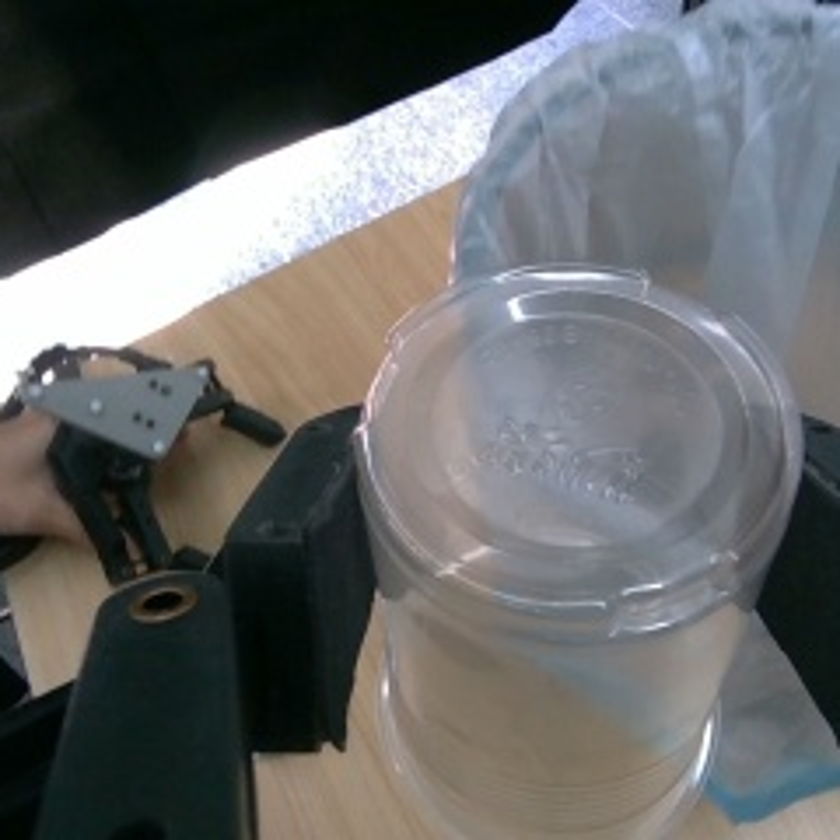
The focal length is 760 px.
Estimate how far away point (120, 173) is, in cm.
126.0
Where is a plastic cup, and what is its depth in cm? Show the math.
Position in the image: (582, 449)
Opposite edges: (376, 551), (771, 551)
Size in the image = 771 − 376 = 395 px
Real size ≈ 4.4 cm
Depth = focal length × real size ÷ size in the image = 760 × 4.4 ÷ 395 = 8.5 cm
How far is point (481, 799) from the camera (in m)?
0.136
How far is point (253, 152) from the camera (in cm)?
137.8
